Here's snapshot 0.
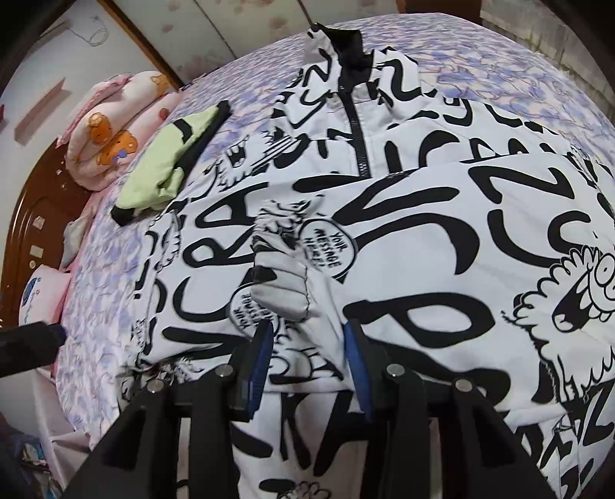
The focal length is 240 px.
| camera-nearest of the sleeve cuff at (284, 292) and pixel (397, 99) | the sleeve cuff at (284, 292) |
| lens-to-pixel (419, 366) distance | 11.6cm |
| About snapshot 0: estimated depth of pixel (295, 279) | 13.5cm |
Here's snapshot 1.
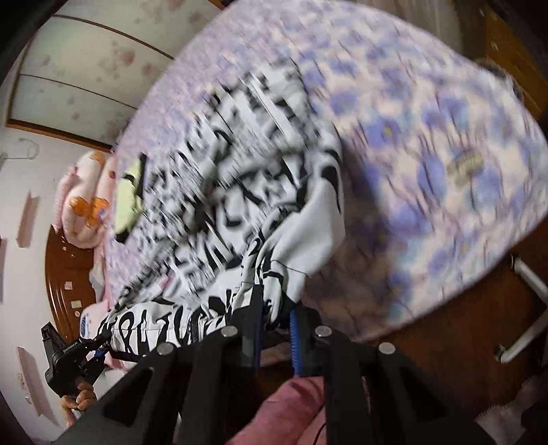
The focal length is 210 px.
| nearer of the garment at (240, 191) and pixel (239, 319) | pixel (239, 319) |
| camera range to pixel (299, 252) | 12.0cm |
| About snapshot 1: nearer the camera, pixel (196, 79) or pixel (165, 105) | pixel (196, 79) |
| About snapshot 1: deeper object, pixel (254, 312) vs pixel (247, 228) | pixel (247, 228) |
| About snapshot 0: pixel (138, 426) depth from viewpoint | 4.8cm |
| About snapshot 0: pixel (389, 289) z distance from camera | 14.6cm |
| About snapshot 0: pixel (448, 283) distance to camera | 12.7cm |
